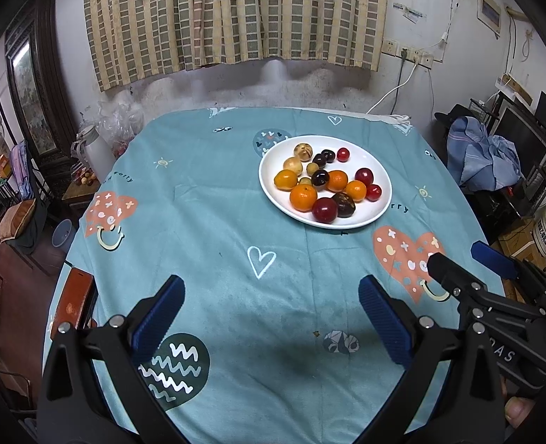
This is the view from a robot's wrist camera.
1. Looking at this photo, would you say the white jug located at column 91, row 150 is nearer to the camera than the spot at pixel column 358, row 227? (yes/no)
no
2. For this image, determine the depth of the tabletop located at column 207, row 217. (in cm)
36cm
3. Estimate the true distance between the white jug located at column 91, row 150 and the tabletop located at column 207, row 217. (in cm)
81cm
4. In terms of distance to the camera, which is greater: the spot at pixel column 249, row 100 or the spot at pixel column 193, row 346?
the spot at pixel column 249, row 100
